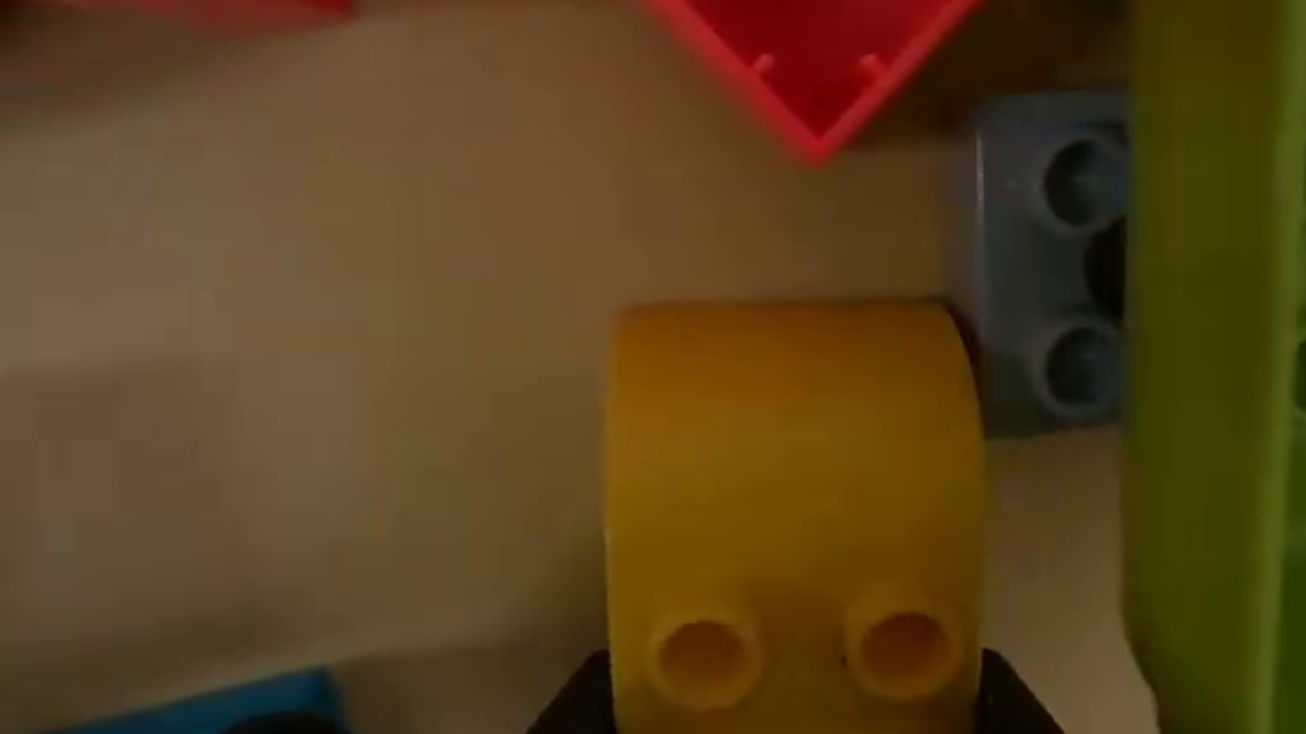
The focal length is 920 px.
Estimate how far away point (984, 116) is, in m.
0.081
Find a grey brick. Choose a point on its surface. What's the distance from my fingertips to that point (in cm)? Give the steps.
Where the fingertips would meet: at (777, 706), depth ≈ 9.5 cm
Grey brick: at (1053, 262), depth ≈ 8.3 cm
Forward = object depth − fingertip depth = 8.3 − 9.5 = -1.2 cm
Right of the fingertips ≈ 2.5 cm
Down from the fingertips ≈ -4.4 cm
Total distance = √(forward² + right² + down²) = √((-1.2)² + 2.5² + (-4.4)²) = 5.2 cm
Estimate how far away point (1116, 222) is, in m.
0.081
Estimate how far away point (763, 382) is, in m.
0.077
